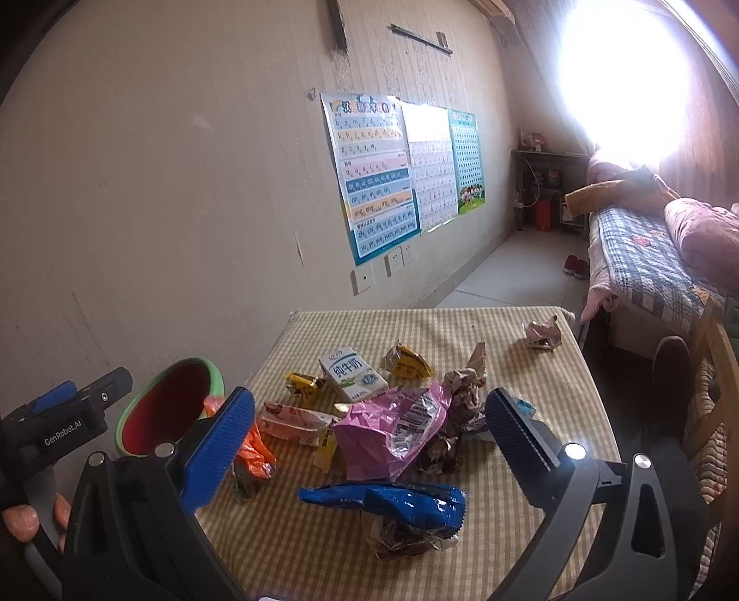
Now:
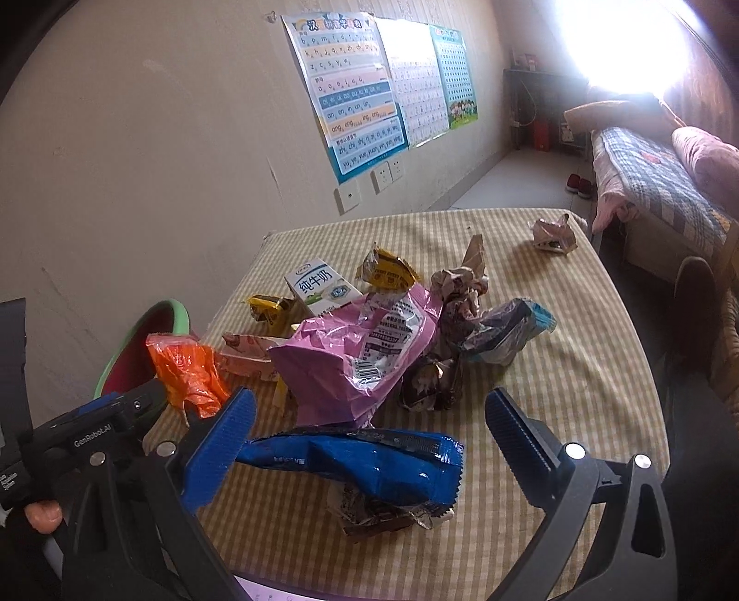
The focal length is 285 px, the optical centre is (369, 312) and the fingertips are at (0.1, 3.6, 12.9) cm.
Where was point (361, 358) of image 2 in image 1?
[394, 434]
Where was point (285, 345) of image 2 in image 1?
[345, 423]
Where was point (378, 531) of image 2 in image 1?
[400, 556]
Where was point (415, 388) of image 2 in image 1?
[429, 456]
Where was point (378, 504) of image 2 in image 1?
[404, 533]
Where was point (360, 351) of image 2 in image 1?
[393, 429]
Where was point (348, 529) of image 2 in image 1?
[380, 553]
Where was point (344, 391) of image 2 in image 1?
[385, 457]
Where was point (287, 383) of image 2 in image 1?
[341, 450]
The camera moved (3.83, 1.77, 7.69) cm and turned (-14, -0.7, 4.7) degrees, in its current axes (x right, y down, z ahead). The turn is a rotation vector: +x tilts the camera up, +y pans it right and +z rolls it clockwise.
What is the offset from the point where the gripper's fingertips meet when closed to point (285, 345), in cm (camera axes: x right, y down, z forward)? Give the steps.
Same point in image 1: (345, 423)
Lens distortion: small
Corrected for the turn = (345, 423) rotated by (14, 0.7, -4.7) degrees = (356, 350)
Shift in x = 356 − 285 = 71 px
Pixels from centre = 356 − 369 = -13 px
Depth = (focal length × move right − pixels from centre × move ahead) ÷ shift = (285 × 3.83 − (-13) × 7.69) ÷ 71 = (1091.55 − (-99.97)) ÷ 71 = 1191.52 ÷ 71 = 16.8 cm
Right of the camera ≈ -5.2 cm
Down from the camera ≈ 2.0 cm
Offset = (right, down, depth) − fingertips = (-5.2, 2.0, 16.8) − (0.1, 3.6, 12.9) = (-5.3, -1.6, 3.9) cm
If I closed now, would that point be between the fingertips? no
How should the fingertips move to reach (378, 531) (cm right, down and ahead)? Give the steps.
Same point in image 1: (400, 556)
Lens distortion: too large to triangulate
Estimated depth ≈ 13.1 cm
Right of the camera ≈ 0.5 cm
Down from the camera ≈ 13.0 cm
Offset = (right, down, depth) − fingertips = (0.5, 13.0, 13.1) − (0.1, 3.6, 12.9) = (0.4, 9.4, 0.2) cm
If I closed now, would that point be between the fingertips? no
